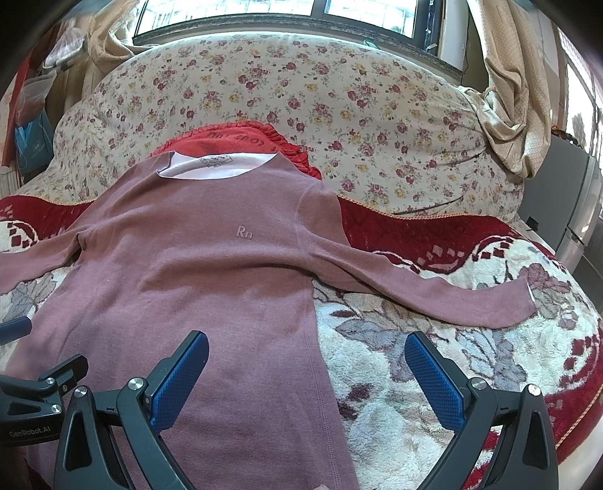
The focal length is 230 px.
**Question:** Would you say the spot at [440, 149] or the blanket @ [383, 377] is farther from the camera?
**Answer:** The spot at [440, 149].

**Question:** quick check: the mauve long-sleeved shirt @ [196, 264] or the flowered cushion @ [301, 91] closer to cam?
**Answer:** The mauve long-sleeved shirt.

**Question:** Which sits closer to the camera, the spot at [230, 76] or the spot at [322, 310], in this frame?
**Answer:** The spot at [322, 310].

**Question:** camera to the spot at [141, 128] distance pls
**Answer:** About 412 millimetres.

